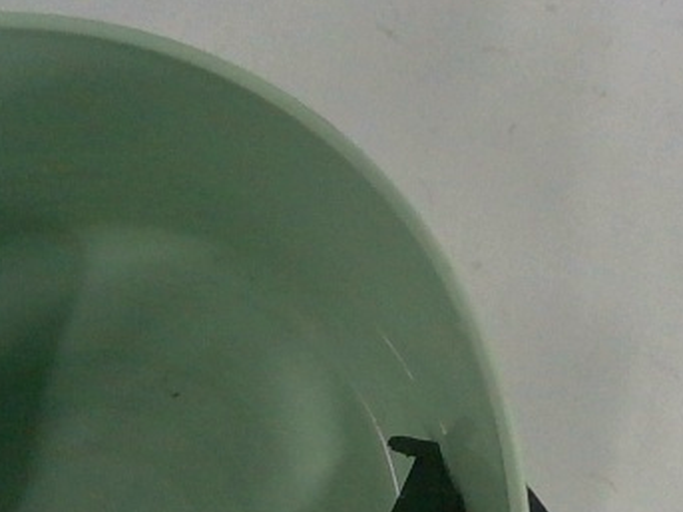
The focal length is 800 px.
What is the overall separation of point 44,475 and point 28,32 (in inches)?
2.65

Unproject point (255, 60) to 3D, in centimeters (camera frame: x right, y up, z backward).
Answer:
(-1.4, 3.3, -13.7)

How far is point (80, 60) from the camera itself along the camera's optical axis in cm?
7.6

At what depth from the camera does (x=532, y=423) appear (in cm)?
12.9

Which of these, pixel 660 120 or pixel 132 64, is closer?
pixel 132 64

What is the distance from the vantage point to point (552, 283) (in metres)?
0.133

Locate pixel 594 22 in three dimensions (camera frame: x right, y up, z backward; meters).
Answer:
(0.045, 0.041, -0.141)

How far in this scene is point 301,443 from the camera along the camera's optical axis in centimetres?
11.2

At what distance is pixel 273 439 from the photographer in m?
0.113

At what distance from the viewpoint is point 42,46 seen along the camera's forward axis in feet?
0.248

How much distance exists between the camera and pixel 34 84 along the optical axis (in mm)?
81

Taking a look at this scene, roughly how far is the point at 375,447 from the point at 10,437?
0.172 feet

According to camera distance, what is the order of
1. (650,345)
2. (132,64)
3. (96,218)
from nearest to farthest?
(132,64)
(96,218)
(650,345)

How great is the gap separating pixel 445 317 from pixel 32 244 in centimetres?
6.3

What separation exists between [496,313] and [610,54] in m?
0.051

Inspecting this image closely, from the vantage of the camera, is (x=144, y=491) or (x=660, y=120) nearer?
(x=144, y=491)

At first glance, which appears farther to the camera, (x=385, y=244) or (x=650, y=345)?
(x=650, y=345)

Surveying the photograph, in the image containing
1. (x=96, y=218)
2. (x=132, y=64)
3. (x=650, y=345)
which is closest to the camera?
(x=132, y=64)

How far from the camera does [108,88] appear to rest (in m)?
0.080

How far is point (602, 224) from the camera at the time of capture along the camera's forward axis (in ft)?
0.444

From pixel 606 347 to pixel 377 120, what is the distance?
0.055 metres

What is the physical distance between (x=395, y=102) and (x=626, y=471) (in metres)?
0.073

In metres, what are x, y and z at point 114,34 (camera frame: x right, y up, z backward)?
(-0.020, 0.020, -0.074)
